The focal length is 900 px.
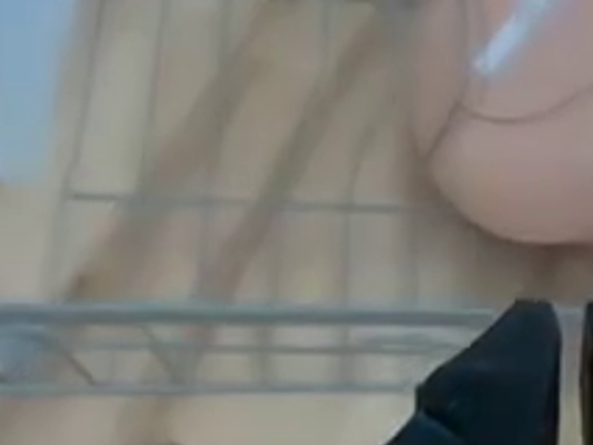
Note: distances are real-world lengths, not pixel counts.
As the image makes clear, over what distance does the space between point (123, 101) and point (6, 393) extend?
13.4cm

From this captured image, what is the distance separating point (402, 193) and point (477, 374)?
12.30 inches

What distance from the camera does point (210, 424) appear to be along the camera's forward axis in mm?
340

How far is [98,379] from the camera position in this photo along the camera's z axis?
0.35 meters

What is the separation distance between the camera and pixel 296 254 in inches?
14.80

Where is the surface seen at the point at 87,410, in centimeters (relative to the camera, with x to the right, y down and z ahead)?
(-7.2, 6.7, 34.3)

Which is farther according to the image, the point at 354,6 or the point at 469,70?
the point at 354,6

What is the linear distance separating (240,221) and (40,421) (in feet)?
0.35

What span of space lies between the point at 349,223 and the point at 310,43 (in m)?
0.10

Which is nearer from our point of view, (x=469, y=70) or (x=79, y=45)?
(x=469, y=70)

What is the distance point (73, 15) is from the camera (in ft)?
1.41

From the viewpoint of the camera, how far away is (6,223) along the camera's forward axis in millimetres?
381

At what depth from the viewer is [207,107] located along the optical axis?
41.1 cm

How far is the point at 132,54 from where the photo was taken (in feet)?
1.39

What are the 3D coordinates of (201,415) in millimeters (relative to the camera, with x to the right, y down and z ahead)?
(-32, 70, 342)

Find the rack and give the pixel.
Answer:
[393, 318]

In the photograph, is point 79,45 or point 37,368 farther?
point 79,45

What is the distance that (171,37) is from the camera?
0.43 metres
